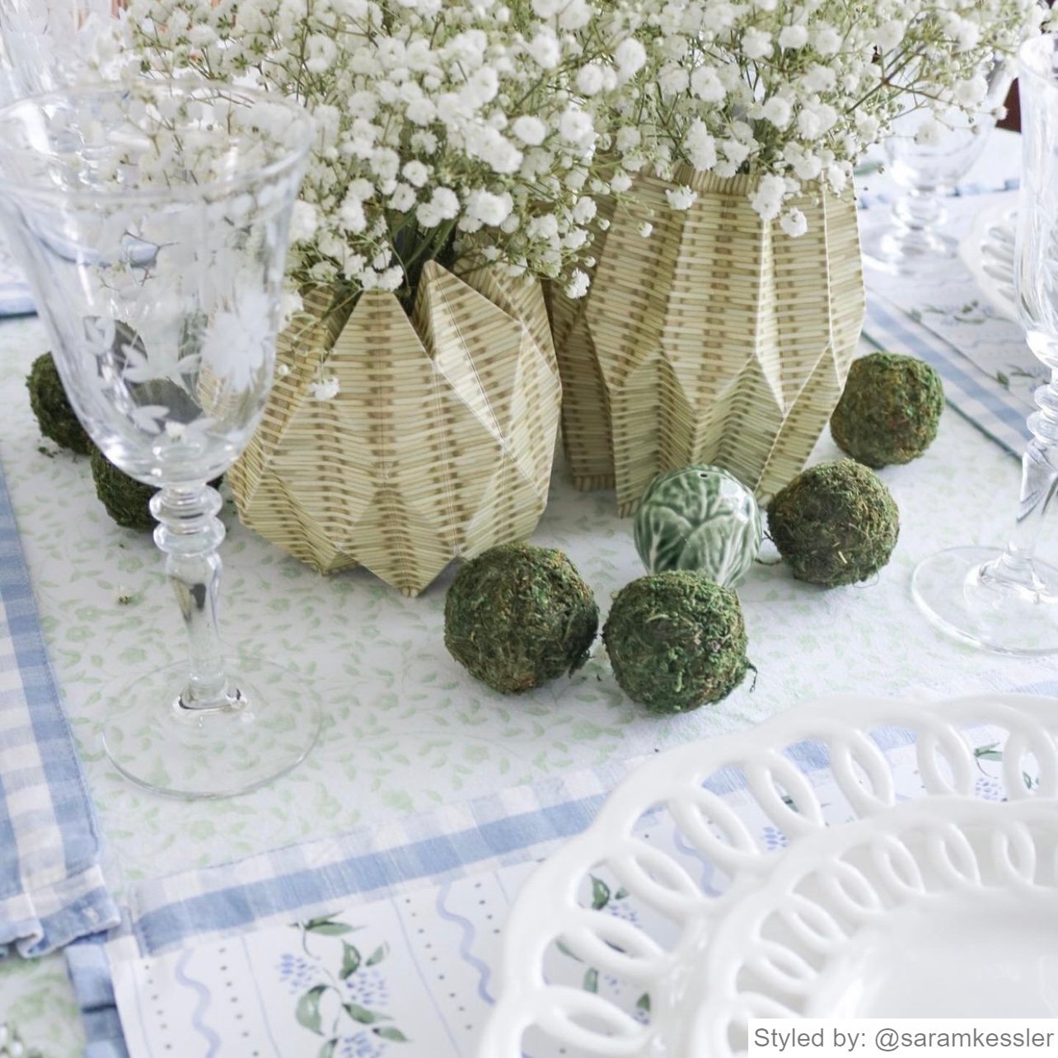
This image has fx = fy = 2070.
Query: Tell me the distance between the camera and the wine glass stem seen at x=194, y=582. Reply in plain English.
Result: The wine glass stem seen at x=194, y=582 has a depth from the camera of 72 cm.
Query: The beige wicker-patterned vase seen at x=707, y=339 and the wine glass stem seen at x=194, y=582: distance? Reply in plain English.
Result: The 3D distance between the beige wicker-patterned vase seen at x=707, y=339 and the wine glass stem seen at x=194, y=582 comes to 23 cm.
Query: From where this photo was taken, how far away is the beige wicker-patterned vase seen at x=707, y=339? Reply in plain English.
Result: The camera is separated from the beige wicker-patterned vase seen at x=707, y=339 by 81 cm.
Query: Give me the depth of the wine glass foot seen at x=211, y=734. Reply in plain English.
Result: The photo places the wine glass foot seen at x=211, y=734 at a depth of 74 cm.
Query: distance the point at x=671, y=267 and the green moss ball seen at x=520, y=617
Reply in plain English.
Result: Straight-line distance, the point at x=671, y=267 to the green moss ball seen at x=520, y=617: 16 cm.
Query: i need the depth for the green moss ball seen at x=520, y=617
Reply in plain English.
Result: From where the picture was taken, the green moss ball seen at x=520, y=617 is about 73 cm away.
